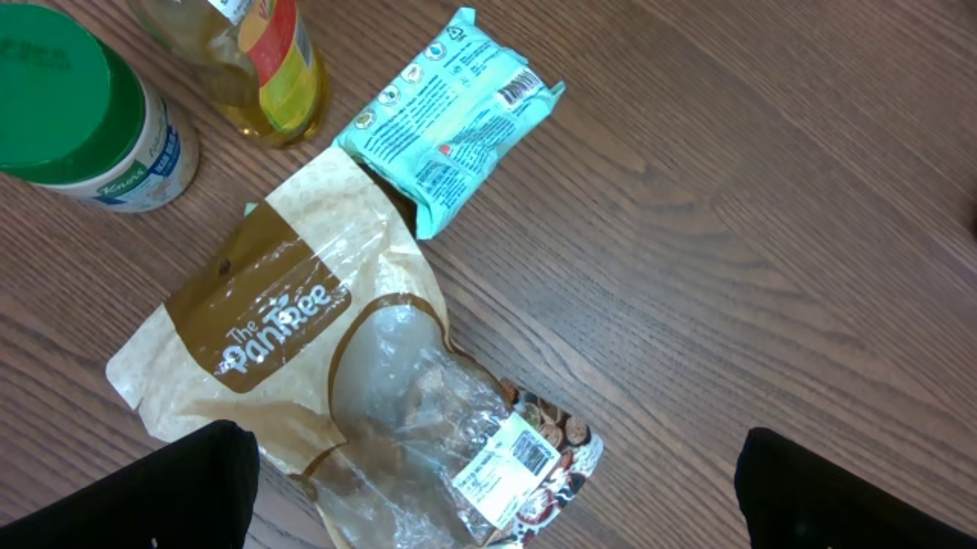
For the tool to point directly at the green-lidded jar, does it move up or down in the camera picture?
Up.
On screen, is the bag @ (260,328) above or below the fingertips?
Above.
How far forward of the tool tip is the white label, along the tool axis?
11.4 centimeters.
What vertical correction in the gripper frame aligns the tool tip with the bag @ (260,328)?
4.8 centimeters down.
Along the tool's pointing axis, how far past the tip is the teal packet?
21.4 centimeters.
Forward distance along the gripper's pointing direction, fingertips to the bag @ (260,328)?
12.0 centimeters.
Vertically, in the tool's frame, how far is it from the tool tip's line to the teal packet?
3.1 centimeters up.
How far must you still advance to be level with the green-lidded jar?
13.0 centimeters.
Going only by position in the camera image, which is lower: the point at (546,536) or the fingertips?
The point at (546,536).
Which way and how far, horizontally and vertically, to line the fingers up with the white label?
0.8 centimeters right, 12.7 centimeters down.
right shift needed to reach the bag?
No.
